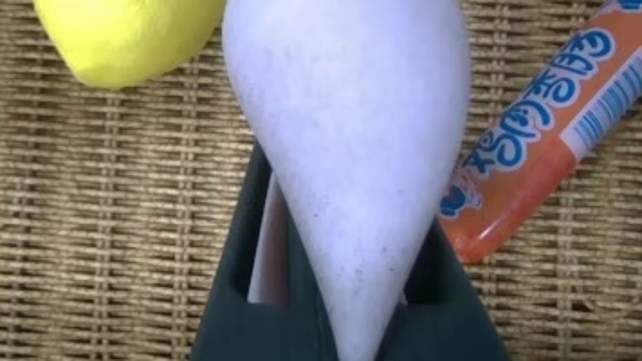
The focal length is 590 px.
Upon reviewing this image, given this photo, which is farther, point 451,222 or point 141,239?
point 141,239

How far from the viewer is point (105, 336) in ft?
0.698

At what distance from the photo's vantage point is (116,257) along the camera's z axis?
8.35 inches

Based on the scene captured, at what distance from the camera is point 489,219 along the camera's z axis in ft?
0.626

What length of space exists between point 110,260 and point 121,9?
9.6 cm

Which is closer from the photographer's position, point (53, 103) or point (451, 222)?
point (451, 222)

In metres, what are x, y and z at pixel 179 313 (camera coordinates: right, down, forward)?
(-0.052, 0.048, 0.214)

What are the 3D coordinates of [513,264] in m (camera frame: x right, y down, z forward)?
(0.070, 0.030, 0.223)

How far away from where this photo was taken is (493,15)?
0.726ft

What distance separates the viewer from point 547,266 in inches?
8.78

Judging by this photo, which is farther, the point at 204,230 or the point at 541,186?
the point at 204,230

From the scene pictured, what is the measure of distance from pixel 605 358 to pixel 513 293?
4.1 cm

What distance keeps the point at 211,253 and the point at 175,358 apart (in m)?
0.041

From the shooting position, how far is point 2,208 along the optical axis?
0.690 feet

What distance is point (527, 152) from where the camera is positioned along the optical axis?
0.191m

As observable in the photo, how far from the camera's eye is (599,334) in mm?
226

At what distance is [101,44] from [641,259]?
20.3cm

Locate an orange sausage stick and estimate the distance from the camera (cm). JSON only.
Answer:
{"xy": [624, 67], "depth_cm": 19.2}
